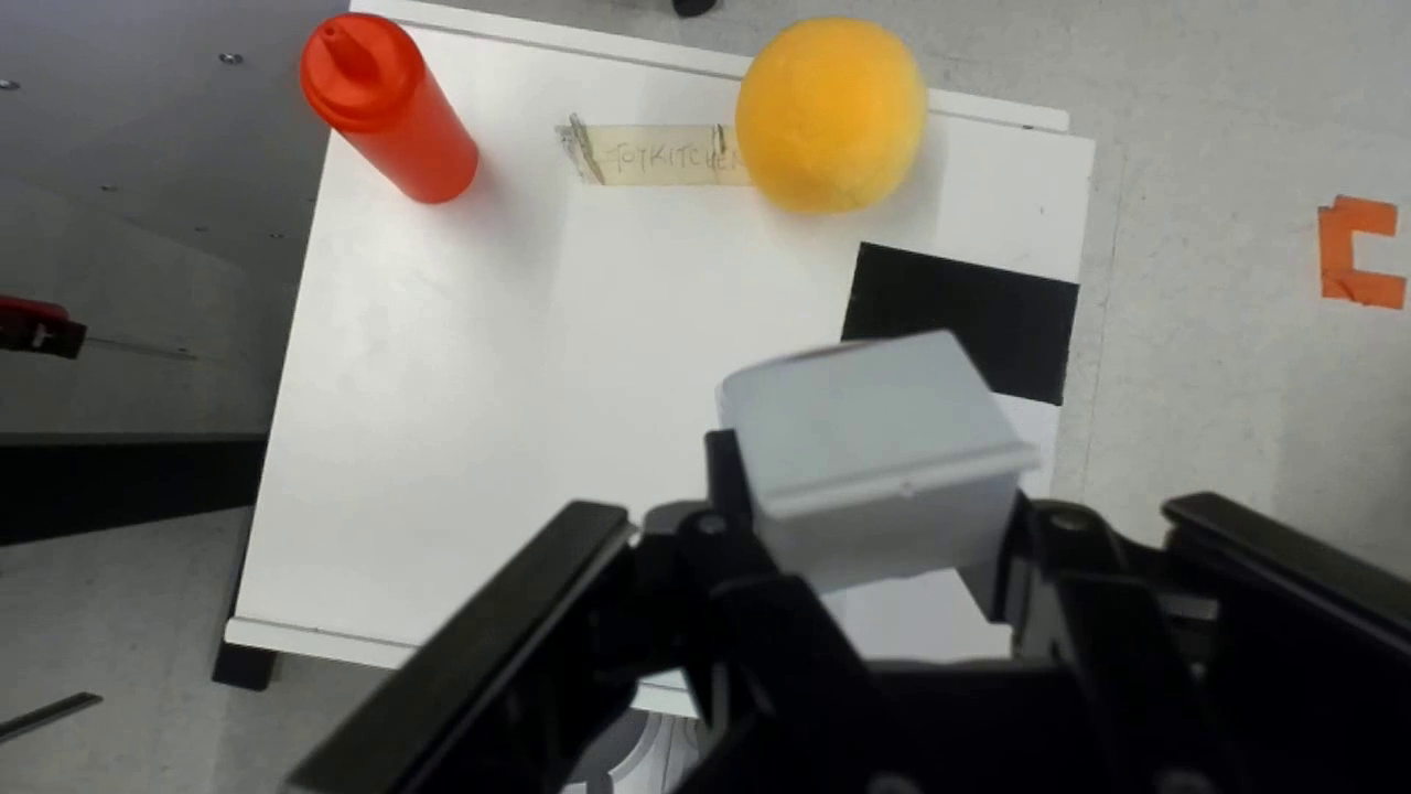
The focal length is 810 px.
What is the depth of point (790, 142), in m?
0.263
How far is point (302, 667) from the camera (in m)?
1.091
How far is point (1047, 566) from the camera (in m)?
0.114
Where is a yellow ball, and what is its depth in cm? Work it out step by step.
Position in the image: (830, 108)
Opposite edges: (735, 115), (926, 115)
Apparent size = 926 - 735 = 191 px
True size: about 6.3 cm
Depth = focal length * true size / apparent size = 810 * 6.3 / 191 = 26.7 cm
